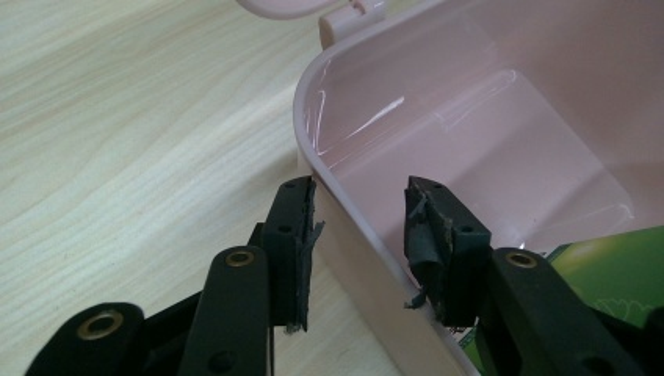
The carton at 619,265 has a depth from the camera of 0.10 metres.
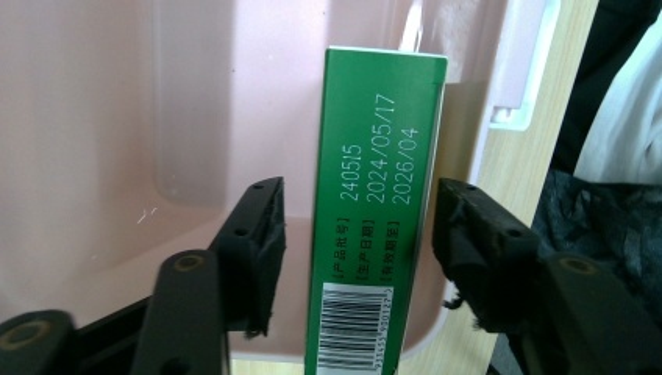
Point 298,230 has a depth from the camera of 0.23 metres.
